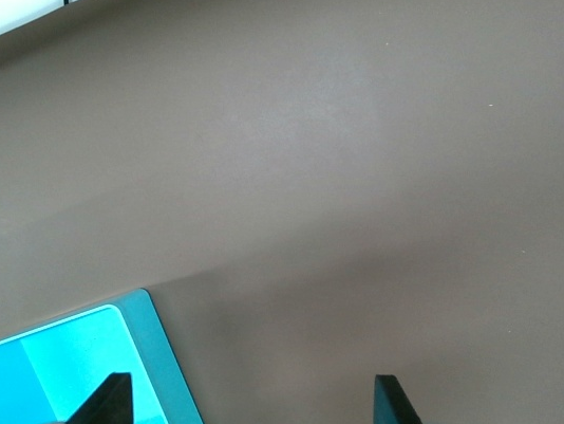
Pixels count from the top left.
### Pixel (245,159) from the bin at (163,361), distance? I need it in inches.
11.8

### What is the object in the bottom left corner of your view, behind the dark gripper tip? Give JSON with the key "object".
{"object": "blue bin"}

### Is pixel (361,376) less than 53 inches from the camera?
Yes.

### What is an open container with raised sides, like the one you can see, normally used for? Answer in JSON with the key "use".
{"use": "holding or storing items"}

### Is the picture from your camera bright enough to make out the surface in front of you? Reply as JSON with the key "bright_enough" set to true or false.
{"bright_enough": true}

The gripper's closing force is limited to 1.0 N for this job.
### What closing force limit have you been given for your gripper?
1.0 N

